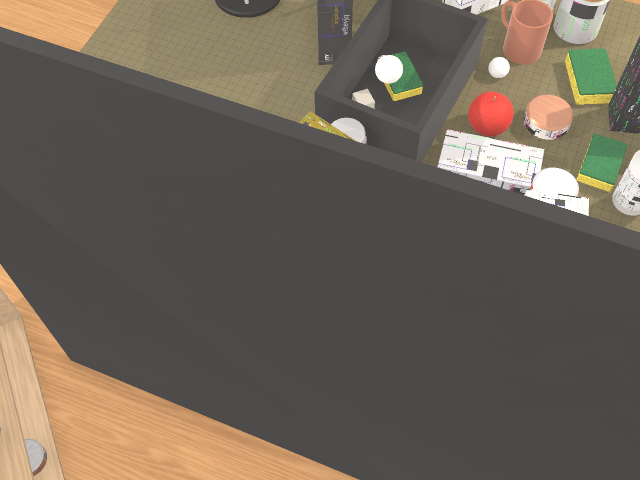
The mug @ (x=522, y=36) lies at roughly one hundred fifty-two centimetres from the camera.
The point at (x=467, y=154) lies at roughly one hundred forty-three centimetres from the camera.
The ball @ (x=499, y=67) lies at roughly one hundred fifty-three centimetres from the camera.
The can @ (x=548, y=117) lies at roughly one hundred forty-seven centimetres from the camera.
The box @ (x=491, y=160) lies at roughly one hundred forty-two centimetres from the camera.
